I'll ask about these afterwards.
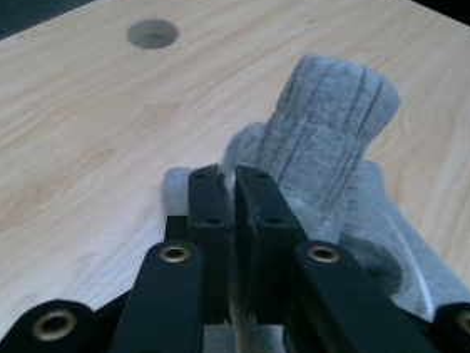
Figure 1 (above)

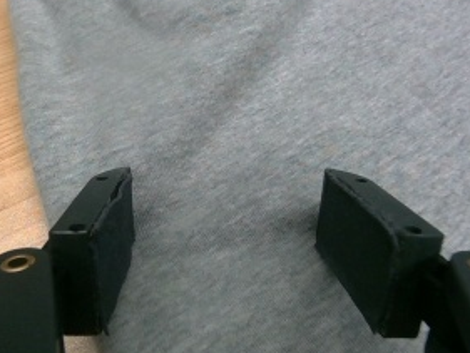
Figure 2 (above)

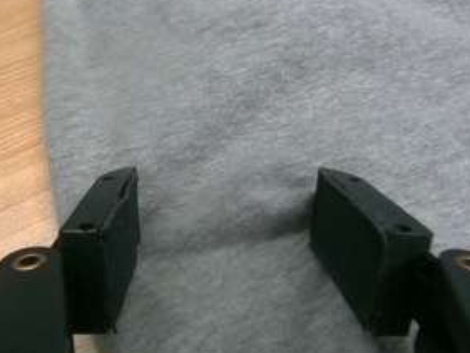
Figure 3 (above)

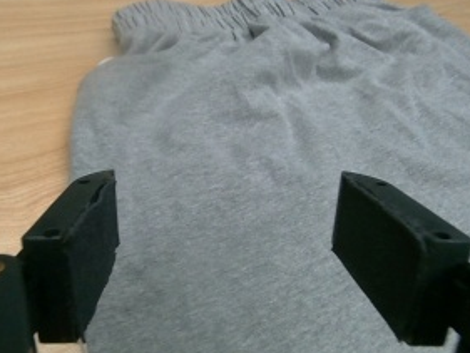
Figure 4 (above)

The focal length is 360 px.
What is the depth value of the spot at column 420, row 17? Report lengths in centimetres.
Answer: 39.0cm
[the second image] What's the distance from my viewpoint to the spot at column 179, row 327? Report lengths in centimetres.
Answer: 8.0cm
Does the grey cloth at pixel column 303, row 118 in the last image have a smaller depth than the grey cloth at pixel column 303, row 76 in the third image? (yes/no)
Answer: No
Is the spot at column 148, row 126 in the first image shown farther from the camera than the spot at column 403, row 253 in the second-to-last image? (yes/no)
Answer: Yes
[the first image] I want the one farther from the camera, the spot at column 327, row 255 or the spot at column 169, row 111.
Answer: The spot at column 169, row 111
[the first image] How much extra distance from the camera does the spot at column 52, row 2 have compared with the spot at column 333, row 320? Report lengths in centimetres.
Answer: 140.8cm
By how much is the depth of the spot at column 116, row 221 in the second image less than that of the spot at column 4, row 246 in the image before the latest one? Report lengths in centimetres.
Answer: 2.4cm
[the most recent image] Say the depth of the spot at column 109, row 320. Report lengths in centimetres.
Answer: 15.7cm
